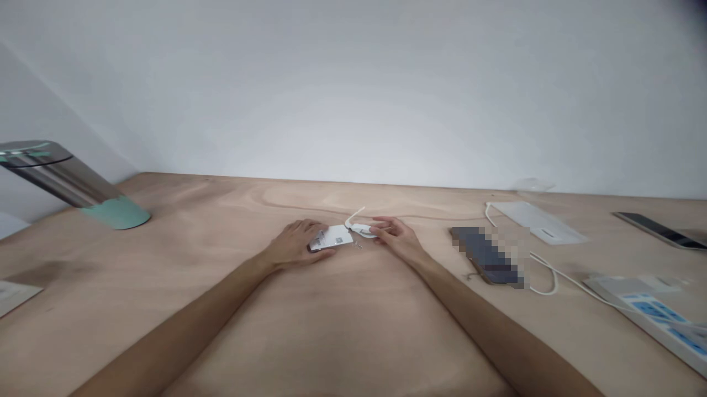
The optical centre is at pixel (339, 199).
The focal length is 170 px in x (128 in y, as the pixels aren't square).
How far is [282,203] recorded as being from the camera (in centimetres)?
48.2

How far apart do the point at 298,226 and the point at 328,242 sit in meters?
0.077

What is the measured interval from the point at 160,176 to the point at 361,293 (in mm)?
738

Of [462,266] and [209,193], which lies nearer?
[462,266]

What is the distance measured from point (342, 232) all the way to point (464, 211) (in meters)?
0.394

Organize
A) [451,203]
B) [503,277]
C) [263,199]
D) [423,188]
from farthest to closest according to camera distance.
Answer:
[423,188] > [451,203] > [263,199] > [503,277]

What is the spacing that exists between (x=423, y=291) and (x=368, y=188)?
15.59 inches

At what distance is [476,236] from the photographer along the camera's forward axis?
17.50 inches

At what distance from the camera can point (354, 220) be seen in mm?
447

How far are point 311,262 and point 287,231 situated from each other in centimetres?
9.1

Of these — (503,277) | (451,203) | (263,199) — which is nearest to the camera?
(503,277)

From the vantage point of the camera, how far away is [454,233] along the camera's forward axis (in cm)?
44.3

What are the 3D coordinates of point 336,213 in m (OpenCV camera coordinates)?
(-0.007, 0.050, 0.473)

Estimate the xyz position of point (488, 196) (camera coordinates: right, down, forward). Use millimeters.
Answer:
(530, -14, 618)

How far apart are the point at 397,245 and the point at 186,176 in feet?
2.234

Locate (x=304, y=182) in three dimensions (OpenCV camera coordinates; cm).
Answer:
(-11.6, -7.2, 58.6)

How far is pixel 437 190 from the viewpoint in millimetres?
632

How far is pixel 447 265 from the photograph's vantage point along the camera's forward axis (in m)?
0.368

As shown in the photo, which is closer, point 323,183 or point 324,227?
point 324,227

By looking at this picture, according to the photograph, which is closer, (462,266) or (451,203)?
(462,266)

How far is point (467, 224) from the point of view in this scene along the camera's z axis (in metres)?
0.471

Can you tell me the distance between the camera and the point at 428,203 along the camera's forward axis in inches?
21.46

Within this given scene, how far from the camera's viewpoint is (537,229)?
48.1cm
